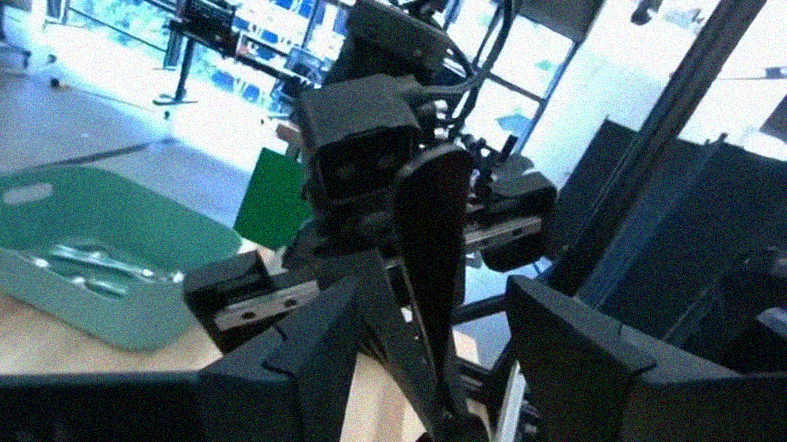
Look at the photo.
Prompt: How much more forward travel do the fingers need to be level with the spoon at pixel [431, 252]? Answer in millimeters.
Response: 19 mm

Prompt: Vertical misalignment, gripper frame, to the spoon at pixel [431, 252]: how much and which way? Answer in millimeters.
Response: up by 4 mm

